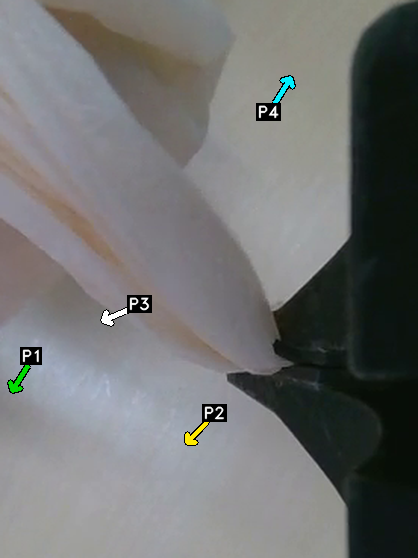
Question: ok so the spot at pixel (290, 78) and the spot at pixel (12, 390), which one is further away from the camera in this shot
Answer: The spot at pixel (290, 78)

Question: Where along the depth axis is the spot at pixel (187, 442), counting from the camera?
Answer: Roughly 20.3 cm

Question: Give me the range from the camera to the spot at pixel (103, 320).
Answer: Roughly 19.3 cm

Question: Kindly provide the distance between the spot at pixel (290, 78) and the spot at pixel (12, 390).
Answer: Roughly 14.3 cm

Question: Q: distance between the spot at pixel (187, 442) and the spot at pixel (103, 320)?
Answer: Roughly 5.2 cm

